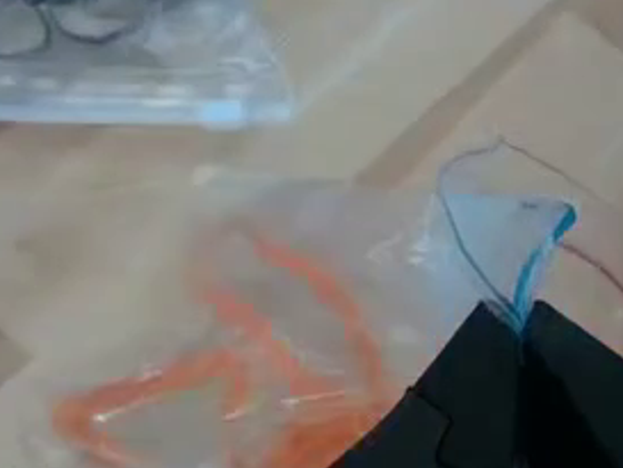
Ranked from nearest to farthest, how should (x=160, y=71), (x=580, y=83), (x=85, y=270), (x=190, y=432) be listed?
(x=190, y=432)
(x=85, y=270)
(x=160, y=71)
(x=580, y=83)

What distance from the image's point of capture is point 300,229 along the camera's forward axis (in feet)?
0.836

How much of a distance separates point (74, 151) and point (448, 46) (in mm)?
146

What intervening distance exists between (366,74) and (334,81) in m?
0.013

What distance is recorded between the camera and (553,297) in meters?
0.249

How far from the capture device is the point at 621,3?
0.311 meters

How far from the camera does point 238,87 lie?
25.8 cm

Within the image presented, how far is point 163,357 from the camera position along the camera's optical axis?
0.234 meters

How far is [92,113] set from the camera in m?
0.265

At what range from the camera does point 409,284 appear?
24.8cm

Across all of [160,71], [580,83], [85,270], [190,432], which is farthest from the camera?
[580,83]

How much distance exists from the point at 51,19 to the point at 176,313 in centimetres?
12.0

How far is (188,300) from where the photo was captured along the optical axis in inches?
9.53

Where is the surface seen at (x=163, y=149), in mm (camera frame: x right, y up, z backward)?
(-50, 29, -265)

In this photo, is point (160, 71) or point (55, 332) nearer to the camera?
point (55, 332)

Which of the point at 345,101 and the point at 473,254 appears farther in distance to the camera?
the point at 345,101

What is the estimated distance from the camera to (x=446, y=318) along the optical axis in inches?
9.56

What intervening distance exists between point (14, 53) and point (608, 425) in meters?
0.258

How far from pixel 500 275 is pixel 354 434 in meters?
0.073

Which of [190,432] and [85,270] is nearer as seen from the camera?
[190,432]

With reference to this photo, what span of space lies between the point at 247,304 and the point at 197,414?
0.037 metres

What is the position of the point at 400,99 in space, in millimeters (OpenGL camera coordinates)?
(35, 52, -281)

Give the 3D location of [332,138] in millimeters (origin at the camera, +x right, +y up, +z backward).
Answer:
(8, 35, -271)
